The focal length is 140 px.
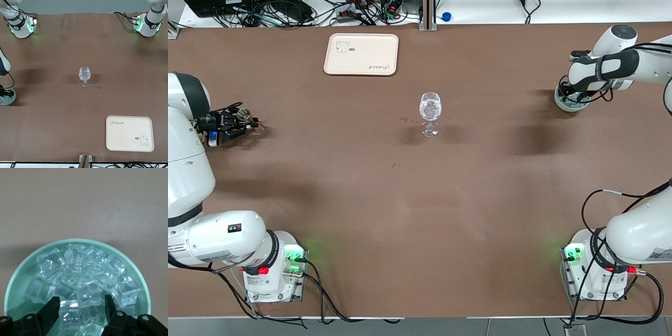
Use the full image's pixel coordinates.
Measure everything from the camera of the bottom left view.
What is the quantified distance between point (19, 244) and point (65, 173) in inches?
4.03

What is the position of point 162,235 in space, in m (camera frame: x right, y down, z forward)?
(0.097, -0.021, 0.162)

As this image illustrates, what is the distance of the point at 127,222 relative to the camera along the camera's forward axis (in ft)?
0.535

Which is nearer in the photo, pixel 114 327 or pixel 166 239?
pixel 114 327

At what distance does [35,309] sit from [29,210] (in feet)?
0.385

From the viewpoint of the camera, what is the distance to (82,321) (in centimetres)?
15.4

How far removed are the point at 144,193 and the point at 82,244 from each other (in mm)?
97

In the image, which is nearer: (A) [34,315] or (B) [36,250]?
(A) [34,315]

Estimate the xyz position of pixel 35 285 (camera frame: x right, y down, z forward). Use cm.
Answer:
(-5.5, 3.7, 15.5)

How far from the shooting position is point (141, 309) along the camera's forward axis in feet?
0.458

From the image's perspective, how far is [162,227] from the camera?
0.161 metres

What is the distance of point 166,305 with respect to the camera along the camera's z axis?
0.169m

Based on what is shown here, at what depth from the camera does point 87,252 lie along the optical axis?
15.7 cm

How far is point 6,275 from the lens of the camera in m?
0.177

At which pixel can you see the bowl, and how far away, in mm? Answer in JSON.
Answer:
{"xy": [20, 284], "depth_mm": 143}

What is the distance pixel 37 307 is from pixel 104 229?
0.121 metres

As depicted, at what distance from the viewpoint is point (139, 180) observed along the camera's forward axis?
6.22 inches
